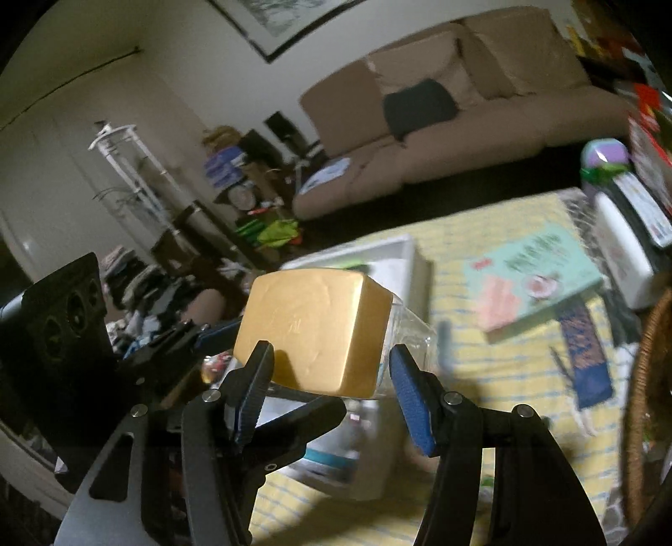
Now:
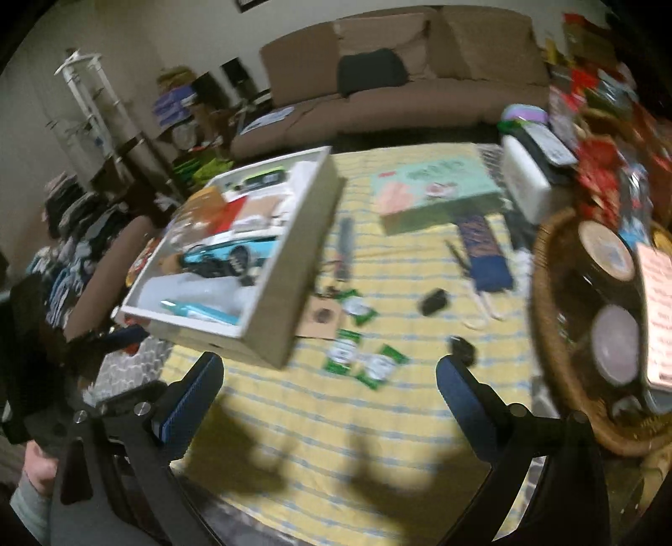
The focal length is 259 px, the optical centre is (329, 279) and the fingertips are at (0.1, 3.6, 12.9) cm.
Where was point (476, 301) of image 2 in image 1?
[577, 418]
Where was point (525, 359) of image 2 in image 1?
[610, 473]
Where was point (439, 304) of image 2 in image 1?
[543, 425]
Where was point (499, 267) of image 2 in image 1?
[601, 378]
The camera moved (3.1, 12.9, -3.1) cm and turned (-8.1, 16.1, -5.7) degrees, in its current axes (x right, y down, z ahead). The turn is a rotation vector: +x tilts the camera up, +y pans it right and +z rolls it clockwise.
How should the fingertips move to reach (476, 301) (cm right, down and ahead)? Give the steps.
Same point in image 1: (577, 418)
Lens distortion: too large to triangulate
Depth by eye ≈ 28.0 cm
Right of the camera ≈ 18.0 cm
Down from the camera ≈ 2.7 cm
Offset = (right, down, depth) - fingertips = (18.0, 2.7, 28.0) - (0.1, 3.6, 12.9) = (17.9, -0.9, 15.1) cm
Would the fingertips close on that exact spot? no
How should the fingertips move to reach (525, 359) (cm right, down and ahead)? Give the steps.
Same point in image 1: (610, 473)
Lens distortion: too large to triangulate
Depth by eye ≈ 21.3 cm
Right of the camera ≈ 21.4 cm
Down from the camera ≈ 8.8 cm
Offset = (right, down, depth) - fingertips = (21.4, 8.8, 21.3) - (0.1, 3.6, 12.9) = (21.3, 5.2, 8.4) cm
Would the fingertips close on that exact spot? no
